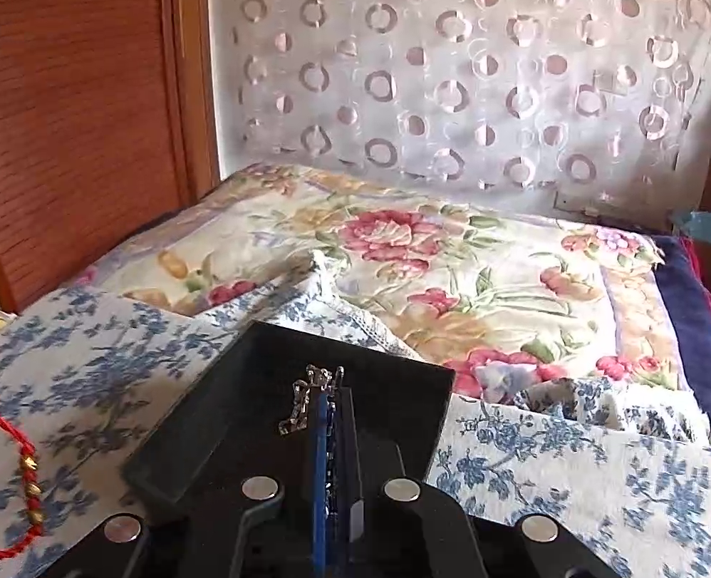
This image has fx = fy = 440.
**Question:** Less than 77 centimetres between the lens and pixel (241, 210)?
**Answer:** No.

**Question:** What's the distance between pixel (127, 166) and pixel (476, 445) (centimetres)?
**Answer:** ~113 centimetres.

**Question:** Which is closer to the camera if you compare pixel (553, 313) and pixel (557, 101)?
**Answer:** Pixel (553, 313).

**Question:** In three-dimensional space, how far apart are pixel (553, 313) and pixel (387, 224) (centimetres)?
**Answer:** ~51 centimetres.

